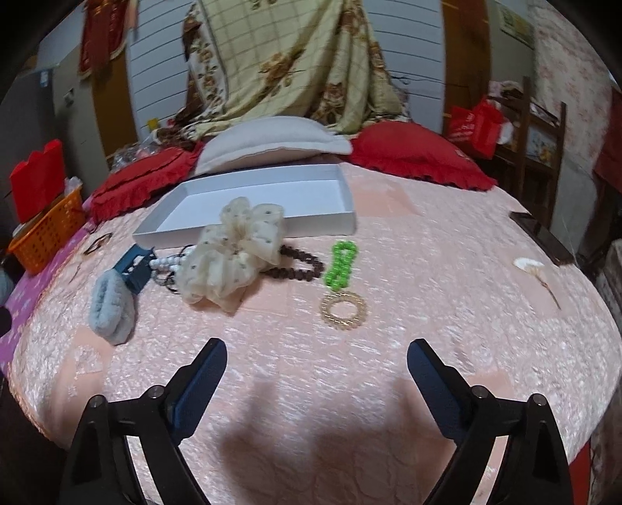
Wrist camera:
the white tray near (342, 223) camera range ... 29.3cm
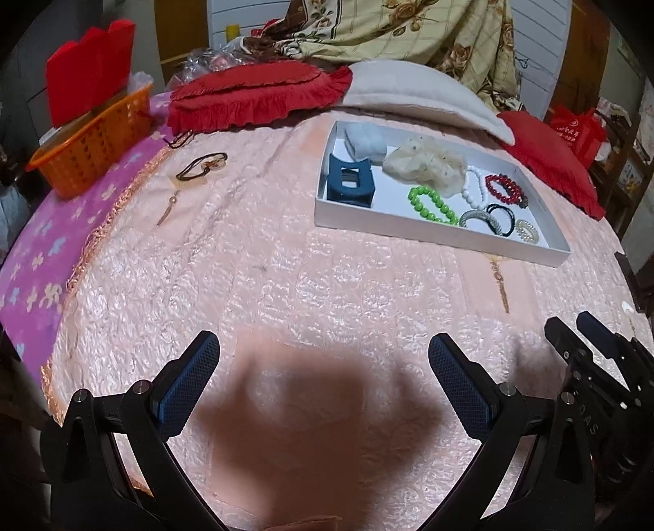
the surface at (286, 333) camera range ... 18.0cm
